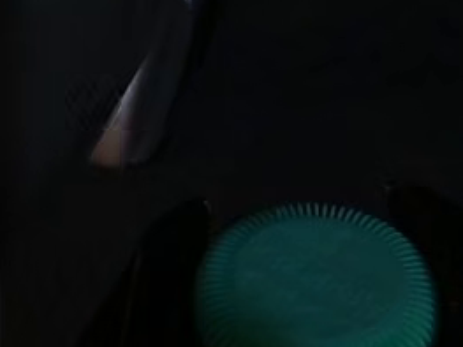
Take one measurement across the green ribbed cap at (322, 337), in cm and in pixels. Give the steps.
Physical size ≈ 2.3 cm
Edge pixels: (201, 337), (433, 337)
Size in pixels = 433 - 201 = 232 px
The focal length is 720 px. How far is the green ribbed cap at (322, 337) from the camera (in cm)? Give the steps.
Distance = focal length * physical size / size in pixels = 720 * 2.3 / 232 = 7.1 cm
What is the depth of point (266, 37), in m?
0.608
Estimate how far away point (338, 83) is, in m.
0.613
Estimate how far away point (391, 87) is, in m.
0.613
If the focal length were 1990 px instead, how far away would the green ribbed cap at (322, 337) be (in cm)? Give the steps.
Distance = focal length * physical size / size in pixels = 1990 * 2.3 / 232 = 19.7 cm
